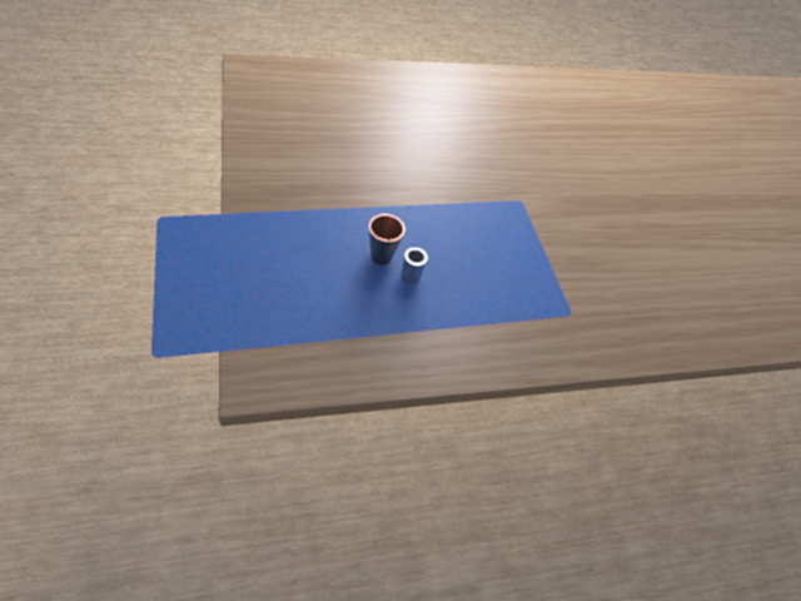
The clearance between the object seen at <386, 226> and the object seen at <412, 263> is 0.02m.
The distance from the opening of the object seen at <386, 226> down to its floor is 0.07m.
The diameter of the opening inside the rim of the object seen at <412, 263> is 0.03m.
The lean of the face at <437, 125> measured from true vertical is 90 degrees.
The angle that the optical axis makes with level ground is 54 degrees.
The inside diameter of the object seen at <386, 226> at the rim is 0.05m.
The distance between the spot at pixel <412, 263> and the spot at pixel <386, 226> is 0.09m.
